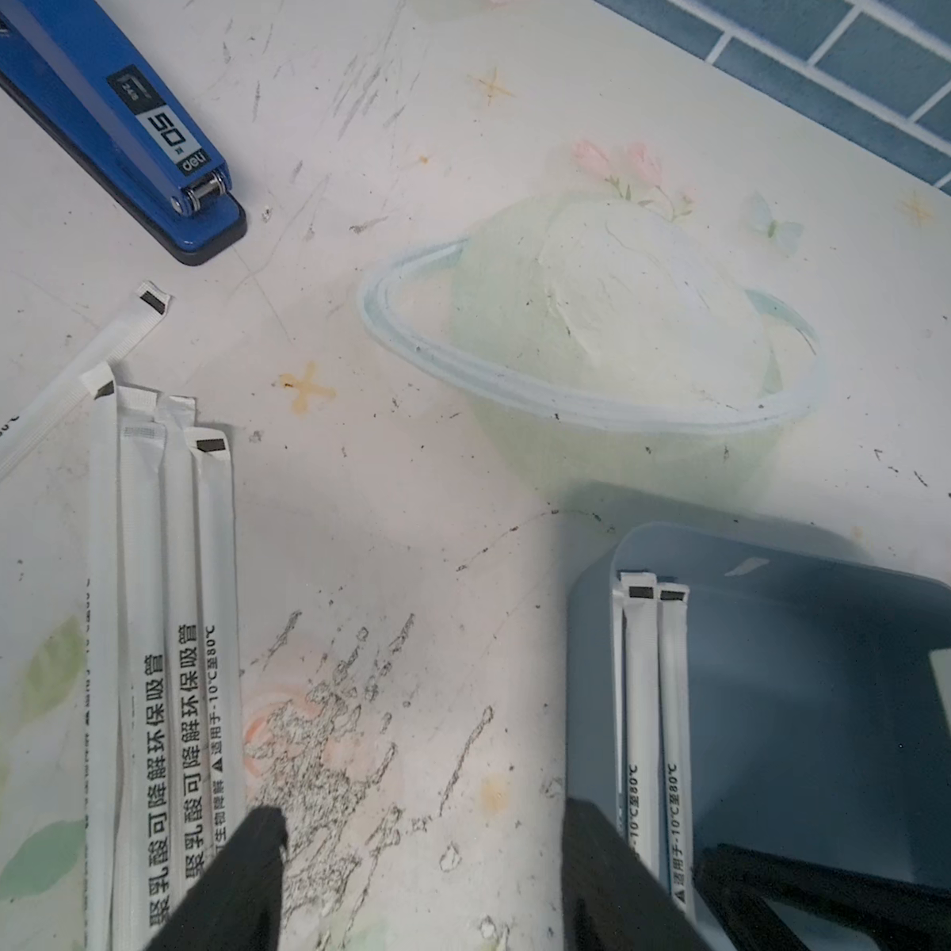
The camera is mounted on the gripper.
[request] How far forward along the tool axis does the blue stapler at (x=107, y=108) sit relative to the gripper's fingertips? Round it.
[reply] The blue stapler at (x=107, y=108): 0.17 meters.
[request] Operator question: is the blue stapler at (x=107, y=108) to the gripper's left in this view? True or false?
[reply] True
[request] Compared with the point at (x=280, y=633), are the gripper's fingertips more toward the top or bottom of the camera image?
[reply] The gripper's fingertips are closer to the bottom edge than the point at (x=280, y=633).
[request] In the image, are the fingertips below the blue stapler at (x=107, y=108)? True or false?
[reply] True.
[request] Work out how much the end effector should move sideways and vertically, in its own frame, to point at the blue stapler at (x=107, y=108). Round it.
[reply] The gripper should go 0.11 meters left and 0.12 meters up.
